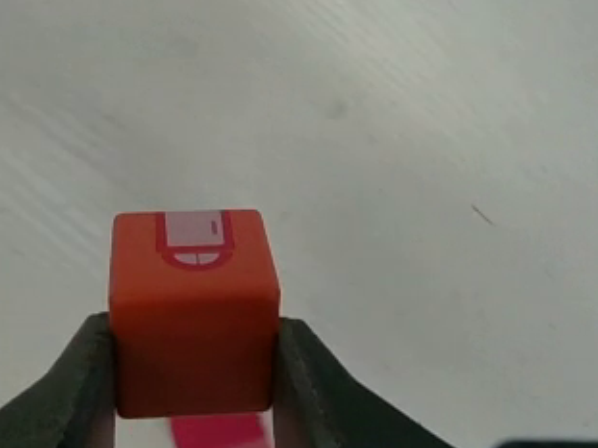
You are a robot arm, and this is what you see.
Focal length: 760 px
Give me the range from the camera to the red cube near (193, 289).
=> 13.3 centimetres.
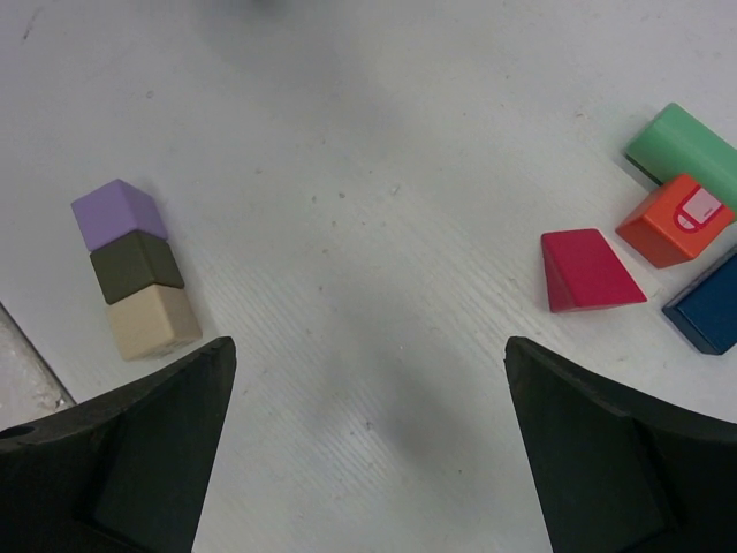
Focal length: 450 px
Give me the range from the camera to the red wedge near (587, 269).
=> 20.5 centimetres.
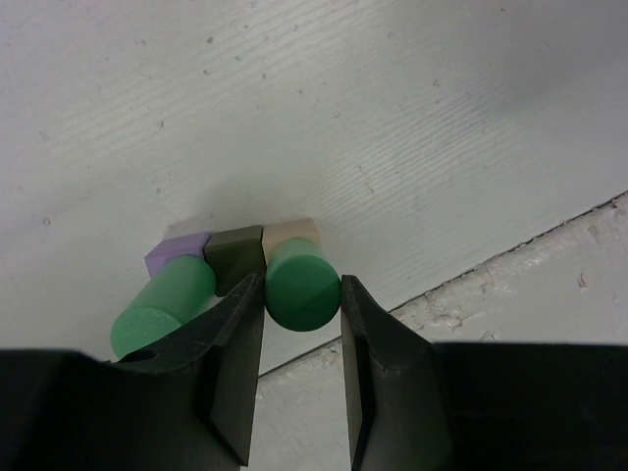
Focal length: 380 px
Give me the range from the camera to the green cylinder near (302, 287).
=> 14.3 centimetres.
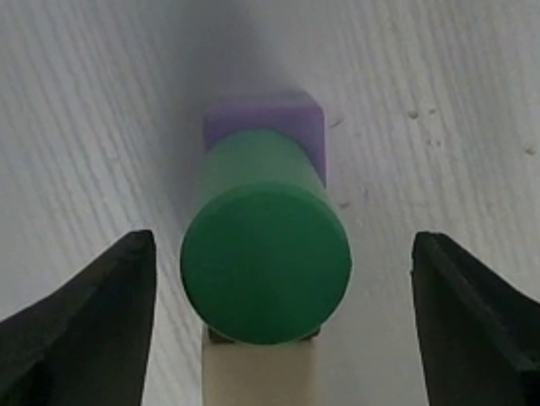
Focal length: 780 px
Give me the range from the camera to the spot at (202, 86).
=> 21.3 centimetres.
